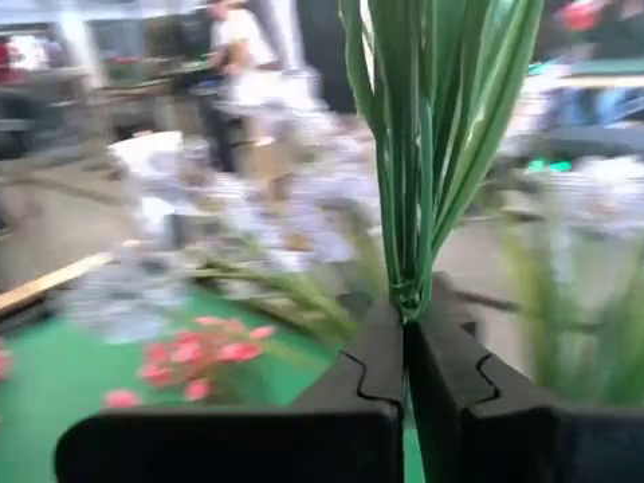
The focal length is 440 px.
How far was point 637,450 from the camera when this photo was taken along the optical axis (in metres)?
0.032

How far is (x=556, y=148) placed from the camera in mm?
2468

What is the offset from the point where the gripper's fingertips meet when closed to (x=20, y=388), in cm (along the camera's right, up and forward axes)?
(-39.6, -16.5, 46.4)

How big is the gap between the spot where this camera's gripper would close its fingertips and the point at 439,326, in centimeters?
2.4

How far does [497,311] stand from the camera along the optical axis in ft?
6.277

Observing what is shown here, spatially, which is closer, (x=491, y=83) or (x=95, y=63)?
(x=491, y=83)

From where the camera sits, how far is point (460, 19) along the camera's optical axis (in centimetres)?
9.5

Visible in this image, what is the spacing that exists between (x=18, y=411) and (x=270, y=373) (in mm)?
295

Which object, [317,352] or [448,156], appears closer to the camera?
[448,156]

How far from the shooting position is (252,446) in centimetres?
3.5

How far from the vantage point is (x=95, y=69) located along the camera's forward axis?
4.061 metres

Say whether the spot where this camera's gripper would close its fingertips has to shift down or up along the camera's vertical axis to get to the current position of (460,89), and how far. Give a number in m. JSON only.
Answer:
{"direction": "up", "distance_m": 0.055}

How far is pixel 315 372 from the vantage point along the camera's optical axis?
51.7 centimetres

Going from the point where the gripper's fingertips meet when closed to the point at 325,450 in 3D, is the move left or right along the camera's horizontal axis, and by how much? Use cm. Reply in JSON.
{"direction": "left", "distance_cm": 2.1}

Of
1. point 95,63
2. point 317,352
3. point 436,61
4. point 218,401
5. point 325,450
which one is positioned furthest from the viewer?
point 95,63

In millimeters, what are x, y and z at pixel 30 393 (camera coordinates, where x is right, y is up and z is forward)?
(-357, -187, 561)

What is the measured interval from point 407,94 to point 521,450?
0.078m

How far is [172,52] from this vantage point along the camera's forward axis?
13.150 feet

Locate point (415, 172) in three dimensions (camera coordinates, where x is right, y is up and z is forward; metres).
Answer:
(0.022, 0.016, 0.100)

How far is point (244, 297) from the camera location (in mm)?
678

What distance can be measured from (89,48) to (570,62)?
3.922 meters

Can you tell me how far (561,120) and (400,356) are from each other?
297.1cm

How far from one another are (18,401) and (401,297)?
61.6 cm

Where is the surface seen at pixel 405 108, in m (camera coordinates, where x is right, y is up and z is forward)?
(0.019, 0.031, 0.098)

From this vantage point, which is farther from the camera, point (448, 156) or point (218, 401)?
point (218, 401)

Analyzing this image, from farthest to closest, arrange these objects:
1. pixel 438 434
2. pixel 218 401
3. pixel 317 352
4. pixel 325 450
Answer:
pixel 317 352 > pixel 218 401 > pixel 438 434 > pixel 325 450

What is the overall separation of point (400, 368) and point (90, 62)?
476.1 centimetres
